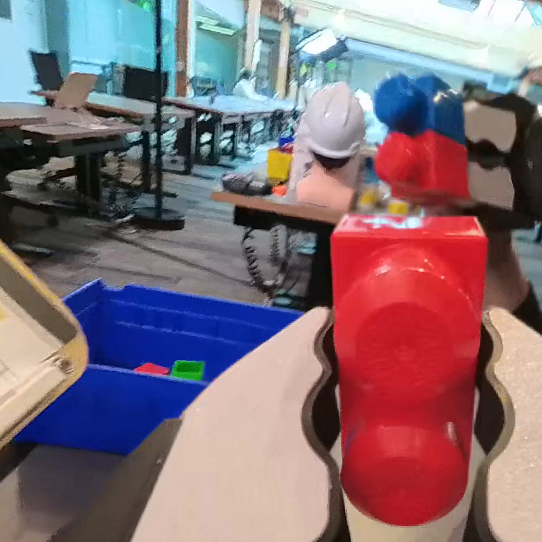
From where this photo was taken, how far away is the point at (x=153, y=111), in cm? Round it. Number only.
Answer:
465
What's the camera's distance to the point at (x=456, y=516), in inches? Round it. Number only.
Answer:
19
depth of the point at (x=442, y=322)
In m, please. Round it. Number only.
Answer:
0.09
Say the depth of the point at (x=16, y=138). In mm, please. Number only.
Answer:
3021
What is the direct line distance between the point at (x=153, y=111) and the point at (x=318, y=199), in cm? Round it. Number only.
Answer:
303
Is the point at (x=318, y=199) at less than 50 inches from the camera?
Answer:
no
